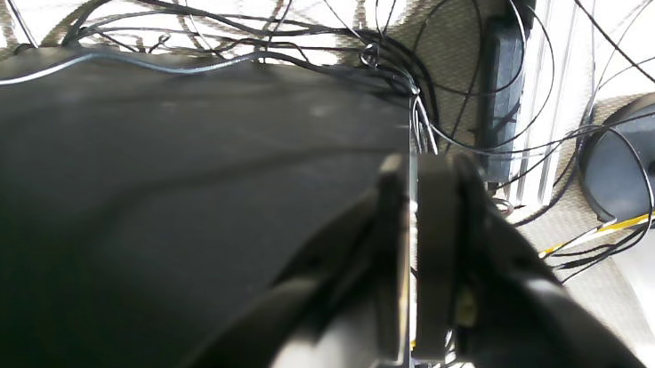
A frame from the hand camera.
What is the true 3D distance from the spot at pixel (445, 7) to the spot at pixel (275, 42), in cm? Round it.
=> 22 cm or so.
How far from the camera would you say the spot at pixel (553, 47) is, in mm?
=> The camera is 549 mm from the spot at pixel (553, 47).
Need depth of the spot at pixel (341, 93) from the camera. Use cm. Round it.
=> It's roughly 57 cm from the lens.
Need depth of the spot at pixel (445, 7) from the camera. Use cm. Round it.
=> Roughly 58 cm.
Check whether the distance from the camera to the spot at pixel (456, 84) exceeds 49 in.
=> No
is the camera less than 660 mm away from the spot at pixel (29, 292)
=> Yes
